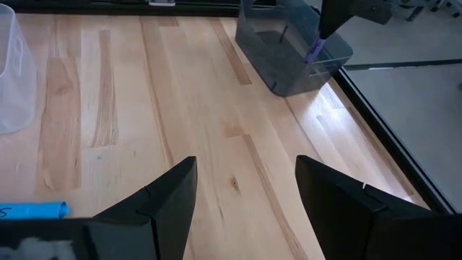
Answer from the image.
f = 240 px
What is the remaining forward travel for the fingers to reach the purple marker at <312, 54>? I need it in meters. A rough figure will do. 0.34 meters
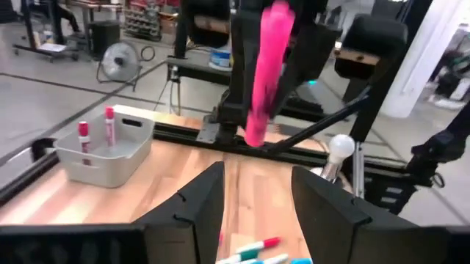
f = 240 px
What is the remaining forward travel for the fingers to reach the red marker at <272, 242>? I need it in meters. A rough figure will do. 0.24 meters
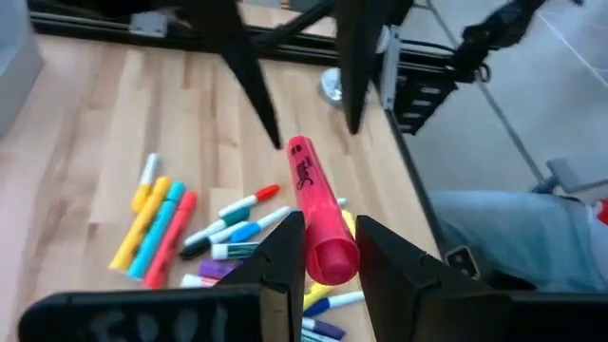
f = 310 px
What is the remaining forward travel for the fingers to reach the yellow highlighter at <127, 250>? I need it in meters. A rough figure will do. 0.18 meters
